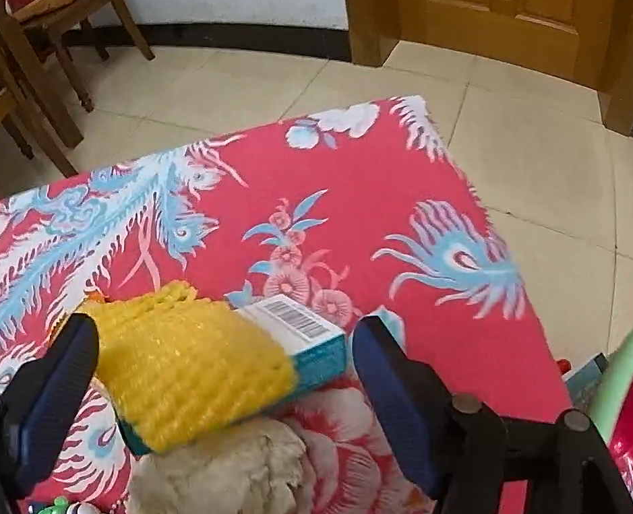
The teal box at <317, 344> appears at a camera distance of 15.3cm.
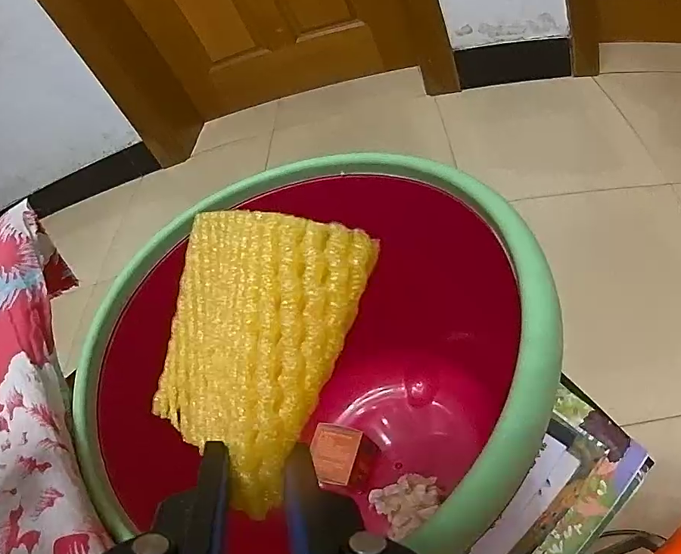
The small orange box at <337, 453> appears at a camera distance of 37.4cm.
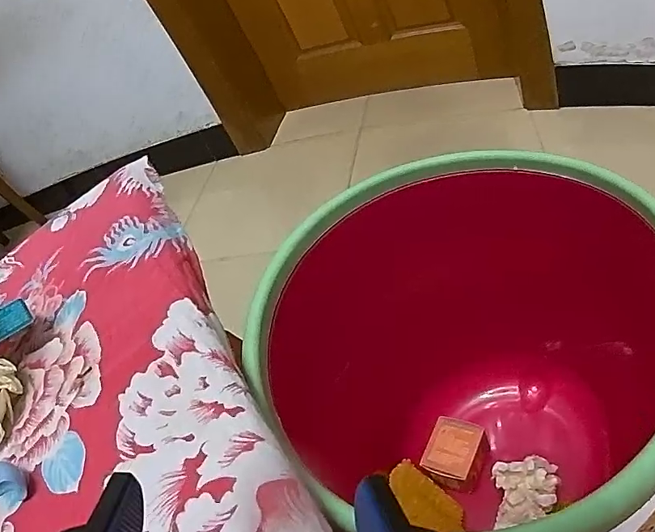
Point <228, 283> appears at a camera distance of 117.4cm.
